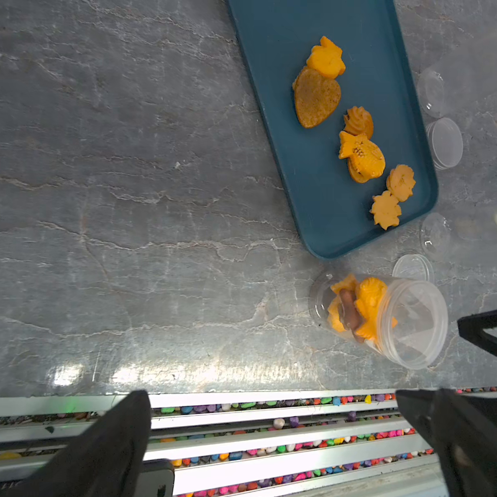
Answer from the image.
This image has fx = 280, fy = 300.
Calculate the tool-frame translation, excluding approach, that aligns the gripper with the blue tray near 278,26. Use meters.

It's 0.005 meters left and 0.147 meters up.

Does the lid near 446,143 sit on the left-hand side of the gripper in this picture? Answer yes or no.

No.

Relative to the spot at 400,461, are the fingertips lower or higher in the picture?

The fingertips are higher in the picture.

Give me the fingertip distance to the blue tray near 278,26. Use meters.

About 0.330 meters straight-line.

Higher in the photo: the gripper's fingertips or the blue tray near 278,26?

The blue tray near 278,26 is higher in the photo.

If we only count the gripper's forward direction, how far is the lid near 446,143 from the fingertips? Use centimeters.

The lid near 446,143: 34.7 centimeters.

